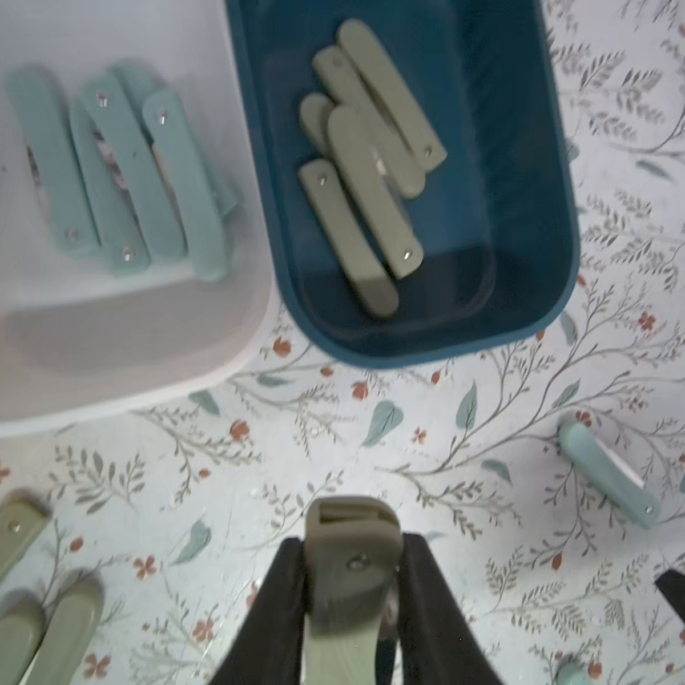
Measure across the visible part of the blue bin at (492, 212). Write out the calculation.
Real span ≈ 15.9 cm
Opposite edges: (261, 193), (564, 138)
Span in pixels = sqrt((564 - 261)^2 + (193 - 138)^2) = 308 px
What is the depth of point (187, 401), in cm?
22.4
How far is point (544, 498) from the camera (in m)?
0.262
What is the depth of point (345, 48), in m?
0.239
